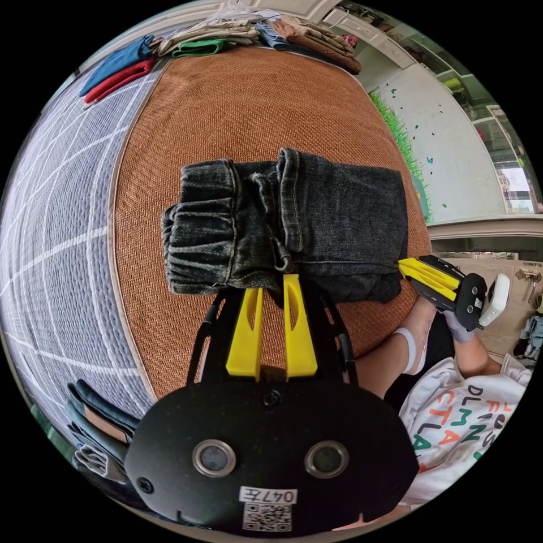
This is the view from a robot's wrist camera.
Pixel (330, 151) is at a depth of 28 centimetres.
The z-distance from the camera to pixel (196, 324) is 22 centimetres.
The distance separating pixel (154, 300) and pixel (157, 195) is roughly 17 centimetres.
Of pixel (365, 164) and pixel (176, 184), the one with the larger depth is pixel (365, 164).
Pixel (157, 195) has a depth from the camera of 19 centimetres.
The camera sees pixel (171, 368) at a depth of 20 centimetres.
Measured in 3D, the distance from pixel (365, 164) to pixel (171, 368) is 61 centimetres.
